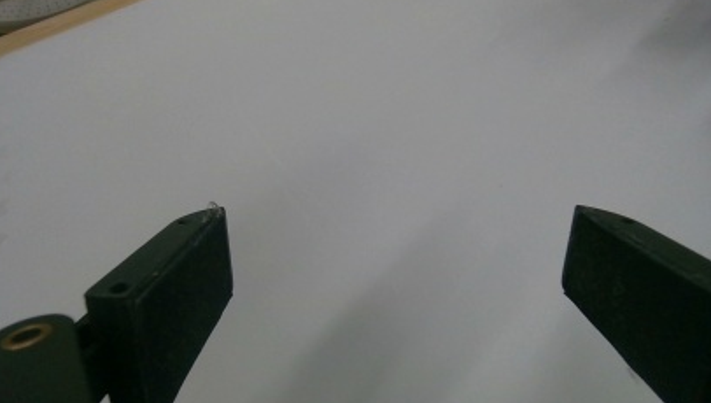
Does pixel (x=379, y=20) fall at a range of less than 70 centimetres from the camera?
Yes

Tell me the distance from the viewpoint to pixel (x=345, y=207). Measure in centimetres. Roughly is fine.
18 centimetres

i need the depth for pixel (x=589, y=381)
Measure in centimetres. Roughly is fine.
13 centimetres

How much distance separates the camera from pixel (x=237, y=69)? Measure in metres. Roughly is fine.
0.26 metres

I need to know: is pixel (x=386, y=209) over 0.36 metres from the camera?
No

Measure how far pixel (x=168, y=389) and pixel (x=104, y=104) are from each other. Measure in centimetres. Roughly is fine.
24 centimetres

